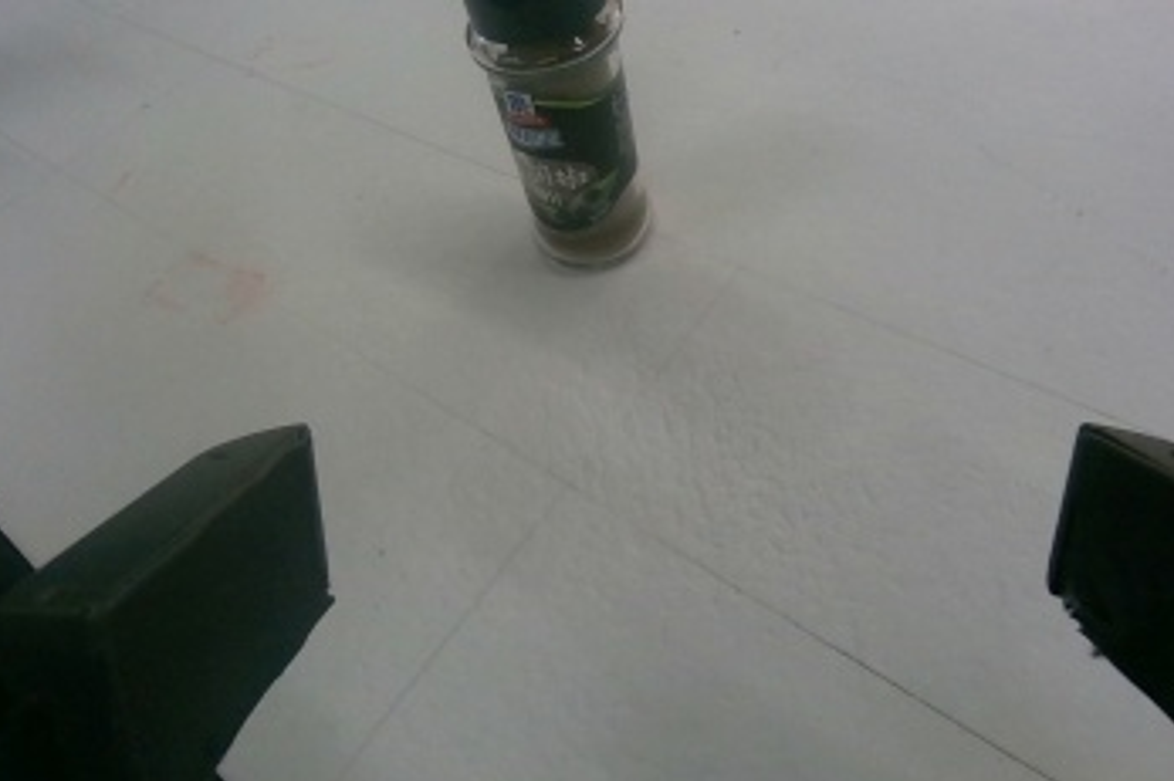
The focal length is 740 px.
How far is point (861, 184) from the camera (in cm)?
25.3
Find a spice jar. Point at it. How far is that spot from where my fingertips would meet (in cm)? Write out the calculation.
Where the fingertips would meet: pixel (676, 448), depth ≈ 11.2 cm
Spice jar: pixel (543, 42), depth ≈ 18.1 cm
Forward = object depth - fingertip depth = 18.1 - 11.2 = 6.9 cm
Right of the fingertips ≈ -2.7 cm
Down from the fingertips ≈ -9.6 cm
Total distance = sqrt(forward^2 + right^2 + down^2) = sqrt(6.9^2 + (-2.7)^2 + (-9.6)^2) = 12.1 cm
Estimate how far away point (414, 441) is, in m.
0.223
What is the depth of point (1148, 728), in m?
0.155
